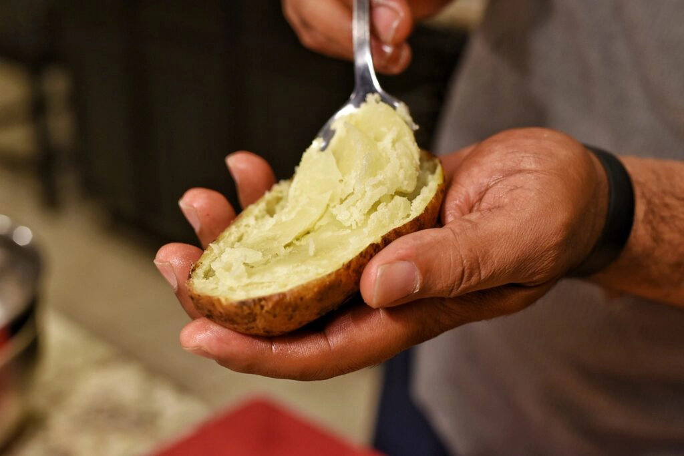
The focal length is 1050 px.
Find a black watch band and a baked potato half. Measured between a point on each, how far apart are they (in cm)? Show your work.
Black watch band: at (614, 216), depth ≈ 41.3 cm
Baked potato half: at (318, 227), depth ≈ 42.1 cm
Difference in the image plane ≈ 11.6 cm
Depth difference = 42.1 - 41.3 = 0.8 cm
Straight-line distance = √(difference in the image plane² + depth difference²) = √(11.6² + 0.8²) = 11.6 cm
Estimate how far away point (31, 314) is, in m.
0.507
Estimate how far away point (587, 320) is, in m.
0.506
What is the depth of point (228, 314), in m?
0.374
